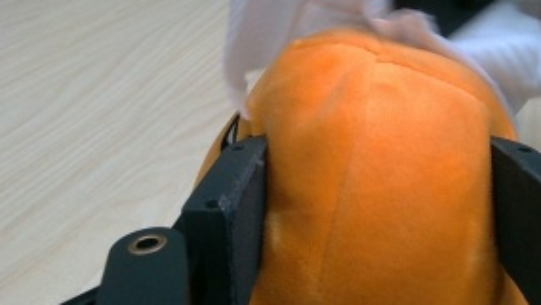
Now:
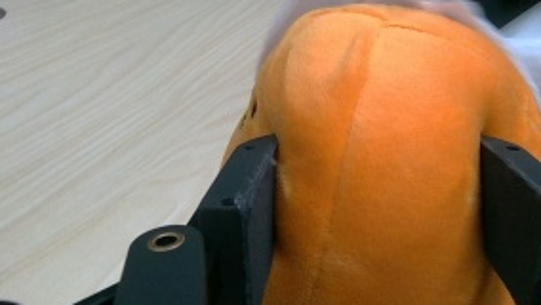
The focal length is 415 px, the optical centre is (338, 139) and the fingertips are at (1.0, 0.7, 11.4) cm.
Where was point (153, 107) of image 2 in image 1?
[116, 125]
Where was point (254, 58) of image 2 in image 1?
[220, 68]
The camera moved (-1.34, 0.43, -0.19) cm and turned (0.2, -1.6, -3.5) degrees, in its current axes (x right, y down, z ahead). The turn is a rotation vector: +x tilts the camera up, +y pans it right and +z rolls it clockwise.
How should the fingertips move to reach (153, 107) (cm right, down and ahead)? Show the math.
Match in image 1: (116, 125)
Lens distortion: small
Without the rotation = (116, 125) rotated by (-0.2, 1.6, 3.5) degrees = (132, 114)
Parallax in x = 132 − 153 = -21 px
Pixels from centre = 132 − 338 = -206 px
Depth = (focal length × move right − pixels from centre × move ahead) ÷ parallax = (415 × (-1.34) − (-206) × (-0.19)) ÷ (-21) = (-556.1 − 39.14) ÷ (-21) = -595.24 ÷ (-21) = 28.3 cm
Right of the camera = (x − centre x) × depth ÷ focal length = (153 − 338) × 28.3 ÷ 415 = -12.6 cm
Down from the camera = (y − centre y) × depth ÷ focal length = (107 − 139) × 28.3 ÷ 415 = -2.2 cm
Offset = (right, down, depth) − fingertips = (-12.6, -2.2, 28.3) − (1.0, 0.7, 11.4) = (-13.6, -2.9, 16.9) cm
Between the fingers? no
